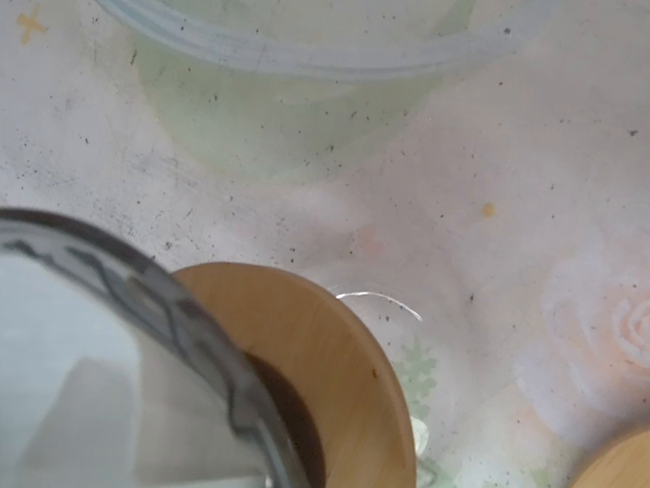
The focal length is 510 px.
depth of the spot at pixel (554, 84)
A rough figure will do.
Along the camera's viewing axis, the spot at pixel (554, 84) is 22cm out.
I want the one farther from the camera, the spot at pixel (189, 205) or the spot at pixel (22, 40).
Looking at the spot at pixel (189, 205) and the spot at pixel (22, 40), the one further back is the spot at pixel (22, 40).
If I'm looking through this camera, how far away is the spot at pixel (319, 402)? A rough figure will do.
The camera sees the spot at pixel (319, 402) at a depth of 13cm.
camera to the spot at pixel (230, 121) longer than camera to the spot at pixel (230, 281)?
yes
